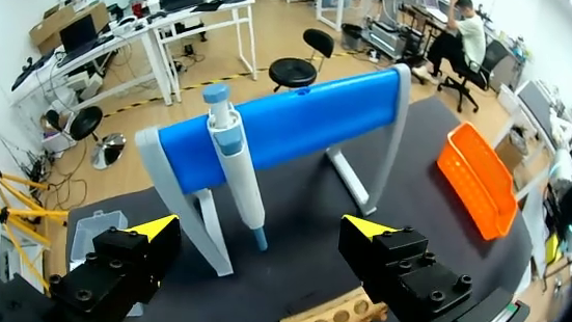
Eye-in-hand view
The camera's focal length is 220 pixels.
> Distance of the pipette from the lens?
16.1 cm
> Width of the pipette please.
2.3 cm
